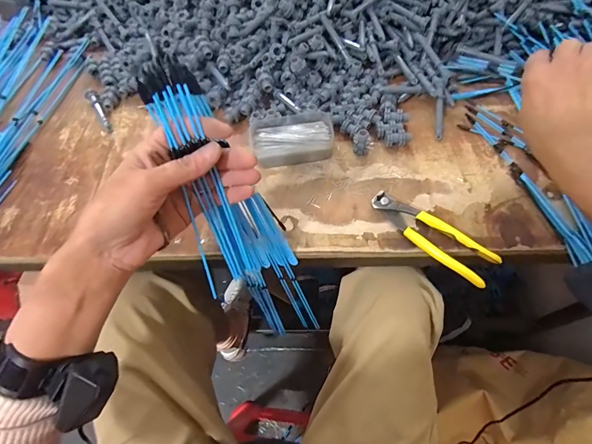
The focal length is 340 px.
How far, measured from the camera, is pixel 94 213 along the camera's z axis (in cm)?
23.9

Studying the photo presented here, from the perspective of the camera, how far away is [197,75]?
0.561 metres

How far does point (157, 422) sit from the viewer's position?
45.1cm

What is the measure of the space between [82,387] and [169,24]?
1.907ft

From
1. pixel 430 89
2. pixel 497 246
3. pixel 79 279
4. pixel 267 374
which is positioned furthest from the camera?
pixel 267 374

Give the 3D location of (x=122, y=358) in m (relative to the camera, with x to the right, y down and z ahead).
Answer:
(-0.226, 0.179, 0.455)

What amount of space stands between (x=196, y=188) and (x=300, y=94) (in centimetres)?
31.4

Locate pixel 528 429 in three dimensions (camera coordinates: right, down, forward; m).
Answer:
(0.409, 0.364, 0.581)

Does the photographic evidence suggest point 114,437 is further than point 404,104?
No

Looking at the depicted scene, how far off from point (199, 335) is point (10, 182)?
14.28 inches

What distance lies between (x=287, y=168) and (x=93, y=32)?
1.622ft

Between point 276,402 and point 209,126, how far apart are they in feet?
3.458

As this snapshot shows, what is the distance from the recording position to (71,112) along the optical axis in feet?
1.957

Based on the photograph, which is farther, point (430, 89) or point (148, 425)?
point (430, 89)

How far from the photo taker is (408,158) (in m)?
0.493

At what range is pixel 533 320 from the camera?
925mm

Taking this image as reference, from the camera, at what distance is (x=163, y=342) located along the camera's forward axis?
492 millimetres

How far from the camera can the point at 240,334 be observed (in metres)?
0.904

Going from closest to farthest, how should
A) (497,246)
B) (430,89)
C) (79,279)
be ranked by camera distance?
(79,279) → (497,246) → (430,89)

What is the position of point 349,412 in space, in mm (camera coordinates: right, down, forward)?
(70, 247, 439)

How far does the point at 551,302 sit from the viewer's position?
0.899 metres

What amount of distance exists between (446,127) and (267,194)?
29.5cm
